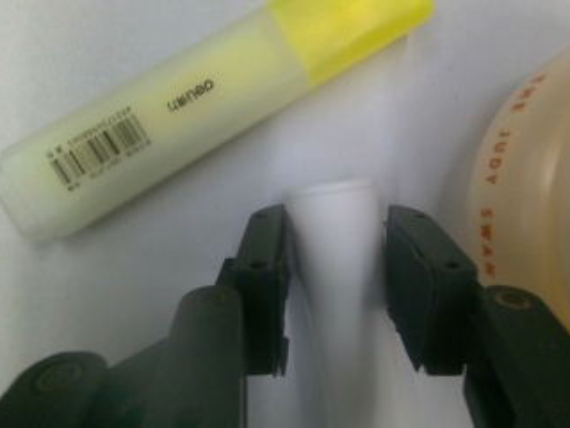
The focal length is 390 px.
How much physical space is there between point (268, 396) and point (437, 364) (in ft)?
0.196

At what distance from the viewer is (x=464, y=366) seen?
0.073 metres

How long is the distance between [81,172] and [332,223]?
61 mm

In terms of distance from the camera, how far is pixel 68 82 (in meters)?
0.109

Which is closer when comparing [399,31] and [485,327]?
[485,327]

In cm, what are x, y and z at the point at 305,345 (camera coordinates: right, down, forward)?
(0.6, 3.9, 11.5)

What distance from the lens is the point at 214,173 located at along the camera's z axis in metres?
0.112

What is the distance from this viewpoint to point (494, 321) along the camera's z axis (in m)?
0.060

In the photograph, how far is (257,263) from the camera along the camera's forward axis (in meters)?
0.073

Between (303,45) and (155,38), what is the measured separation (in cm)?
4.3

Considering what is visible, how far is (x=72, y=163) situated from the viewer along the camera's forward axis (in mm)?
94

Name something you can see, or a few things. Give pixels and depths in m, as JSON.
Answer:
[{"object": "white tube", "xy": [335, 268], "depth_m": 0.087}]

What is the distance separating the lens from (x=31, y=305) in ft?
0.361

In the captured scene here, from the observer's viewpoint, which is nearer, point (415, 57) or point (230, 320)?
point (230, 320)

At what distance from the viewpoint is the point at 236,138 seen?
0.367ft

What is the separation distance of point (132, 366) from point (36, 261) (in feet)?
0.212

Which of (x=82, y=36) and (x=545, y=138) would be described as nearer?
(x=545, y=138)

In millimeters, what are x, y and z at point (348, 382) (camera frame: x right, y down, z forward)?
(15, 39, 90)
